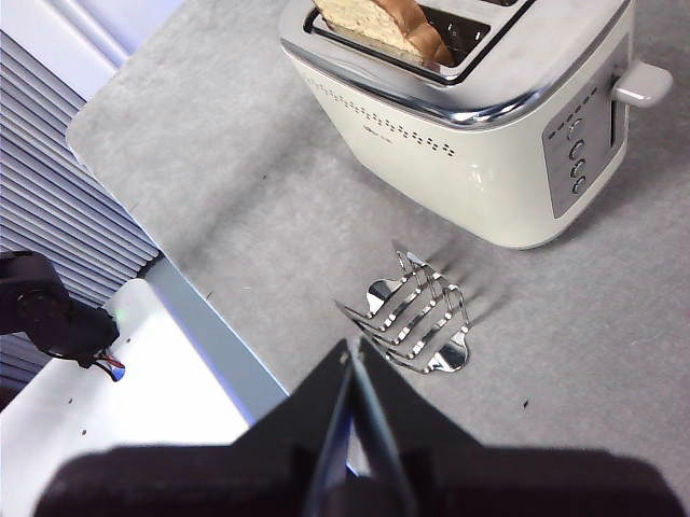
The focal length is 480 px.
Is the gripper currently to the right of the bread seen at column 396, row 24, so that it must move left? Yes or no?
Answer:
no
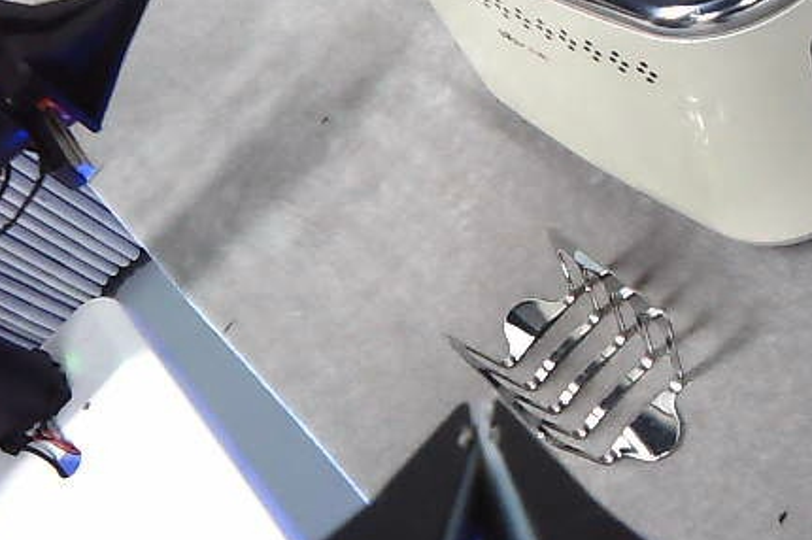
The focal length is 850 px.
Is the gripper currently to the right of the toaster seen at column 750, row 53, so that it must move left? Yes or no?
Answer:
no
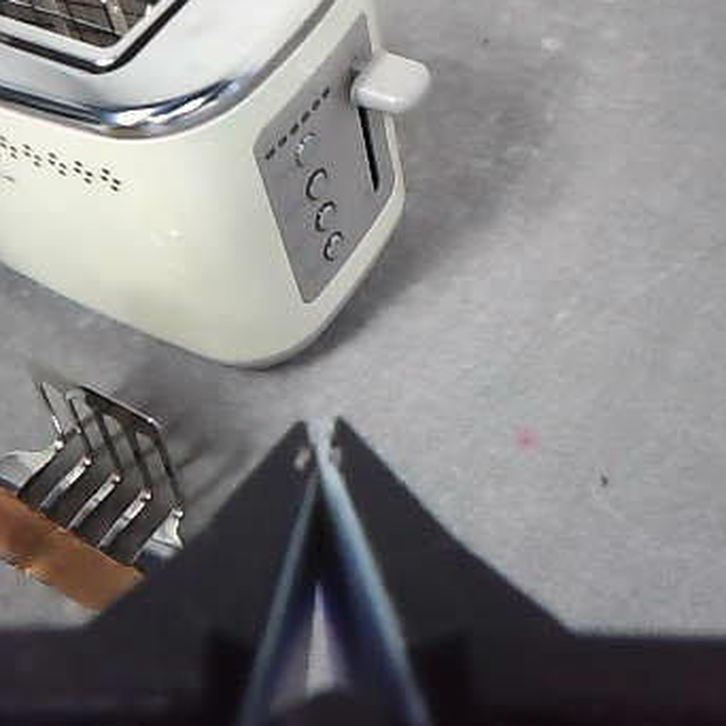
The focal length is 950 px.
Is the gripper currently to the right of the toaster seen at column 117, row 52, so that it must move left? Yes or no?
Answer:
yes
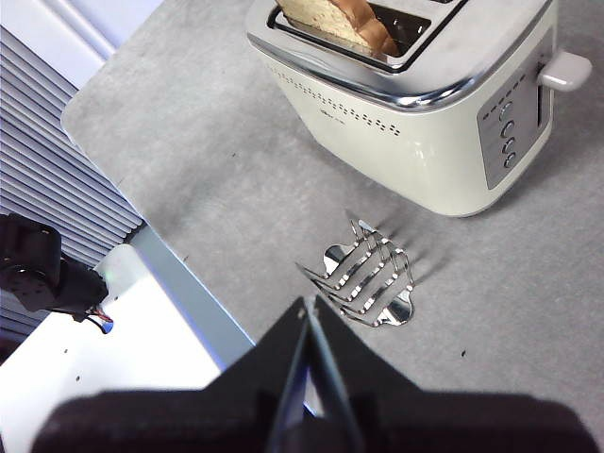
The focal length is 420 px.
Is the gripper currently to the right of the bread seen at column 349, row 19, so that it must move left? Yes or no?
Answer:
no
